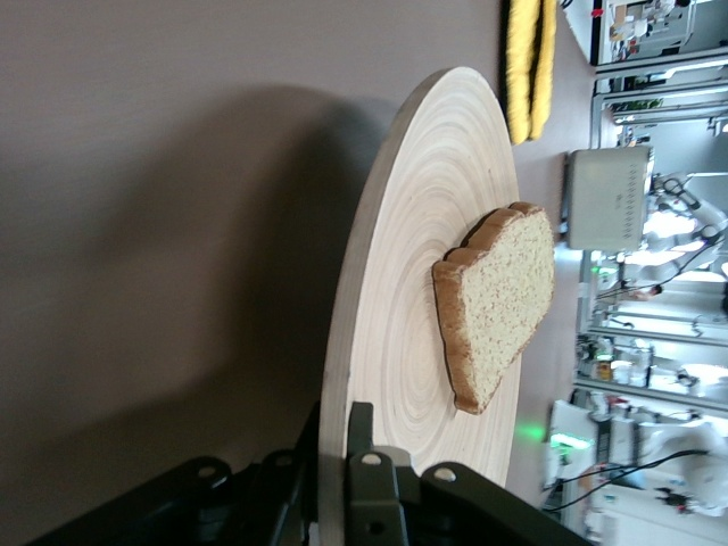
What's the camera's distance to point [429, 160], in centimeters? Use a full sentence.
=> From where the picture was taken, point [429, 160] is about 20.6 cm away.
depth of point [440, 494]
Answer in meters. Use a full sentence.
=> From the lens, point [440, 494] is about 0.105 m away.
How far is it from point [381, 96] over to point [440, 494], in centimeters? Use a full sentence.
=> distance from point [381, 96] to point [440, 494] is roughly 24.0 cm
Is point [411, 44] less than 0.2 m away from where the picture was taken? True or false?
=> false
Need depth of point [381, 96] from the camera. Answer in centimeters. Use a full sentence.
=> The camera is separated from point [381, 96] by 27.8 cm.
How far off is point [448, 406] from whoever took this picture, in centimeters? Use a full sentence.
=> Point [448, 406] appears at a camera distance of 29.2 cm.
